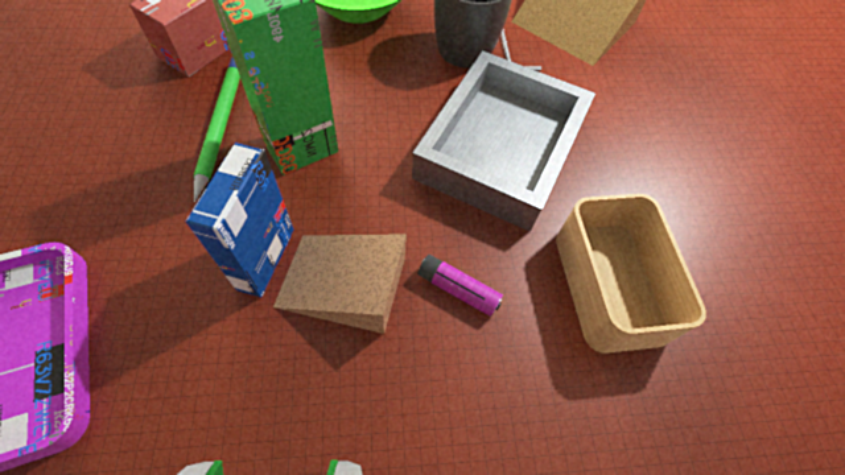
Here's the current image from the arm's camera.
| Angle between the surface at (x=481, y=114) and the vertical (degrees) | 90° |
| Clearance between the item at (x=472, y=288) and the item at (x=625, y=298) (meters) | 0.045 m |
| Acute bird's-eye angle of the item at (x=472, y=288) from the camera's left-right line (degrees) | 31° |
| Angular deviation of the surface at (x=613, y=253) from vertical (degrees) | 90° |
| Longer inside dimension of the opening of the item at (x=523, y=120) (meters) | 0.094 m |
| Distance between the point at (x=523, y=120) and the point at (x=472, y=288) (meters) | 0.144 m |
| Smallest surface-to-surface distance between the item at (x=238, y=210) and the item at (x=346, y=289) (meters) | 0.007 m |
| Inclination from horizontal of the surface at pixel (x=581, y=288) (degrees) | 90° |
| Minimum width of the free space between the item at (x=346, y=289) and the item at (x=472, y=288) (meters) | 0.010 m |
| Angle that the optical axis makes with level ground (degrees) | 60° |
